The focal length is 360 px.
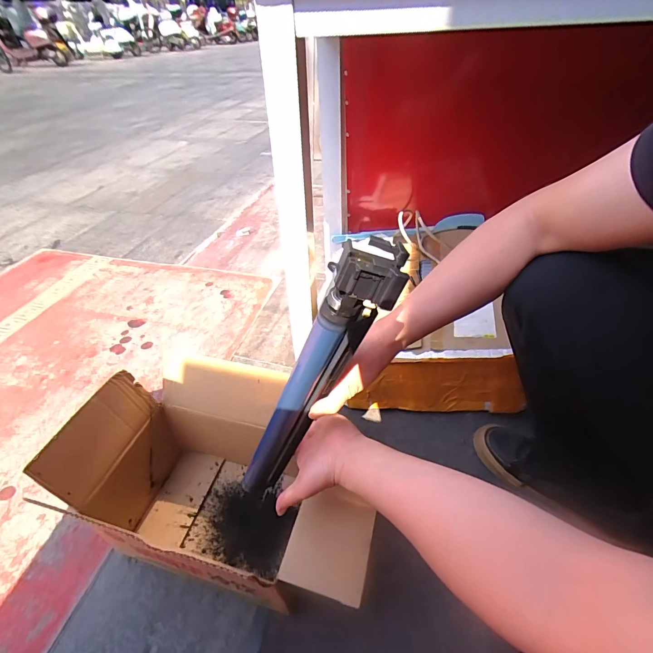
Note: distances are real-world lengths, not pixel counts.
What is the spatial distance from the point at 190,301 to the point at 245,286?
17.6 cm

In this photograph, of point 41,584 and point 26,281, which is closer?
point 41,584

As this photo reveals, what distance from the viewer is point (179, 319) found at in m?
1.054

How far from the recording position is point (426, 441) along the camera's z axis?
27.55 inches

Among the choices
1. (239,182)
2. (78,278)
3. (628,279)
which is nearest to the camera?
(628,279)

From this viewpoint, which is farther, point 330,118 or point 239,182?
point 239,182

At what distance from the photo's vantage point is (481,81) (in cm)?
123.7

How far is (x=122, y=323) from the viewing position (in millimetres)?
1047

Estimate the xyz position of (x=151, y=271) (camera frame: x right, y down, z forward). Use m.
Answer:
(-0.613, -0.191, 1.264)

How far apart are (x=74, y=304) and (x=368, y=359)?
110.2 cm

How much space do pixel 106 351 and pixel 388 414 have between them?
0.758 meters

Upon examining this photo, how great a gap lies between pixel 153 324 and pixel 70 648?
0.717 meters

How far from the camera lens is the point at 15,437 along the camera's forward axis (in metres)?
0.774

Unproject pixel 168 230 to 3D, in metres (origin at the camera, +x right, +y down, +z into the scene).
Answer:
(-0.646, -0.394, 1.476)

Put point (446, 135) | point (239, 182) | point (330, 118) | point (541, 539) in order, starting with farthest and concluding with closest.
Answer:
point (239, 182) > point (446, 135) > point (330, 118) > point (541, 539)

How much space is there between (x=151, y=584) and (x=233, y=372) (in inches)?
14.21

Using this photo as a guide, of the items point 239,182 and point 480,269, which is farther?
point 239,182

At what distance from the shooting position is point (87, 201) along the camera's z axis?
1.742 m

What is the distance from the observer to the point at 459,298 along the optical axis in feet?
1.360

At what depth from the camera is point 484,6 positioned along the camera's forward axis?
1.410 ft

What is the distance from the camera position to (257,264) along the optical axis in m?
1.284

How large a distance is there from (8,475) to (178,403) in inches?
15.86

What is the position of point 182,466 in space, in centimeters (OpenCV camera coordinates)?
(-28.4, 27.6, 71.2)
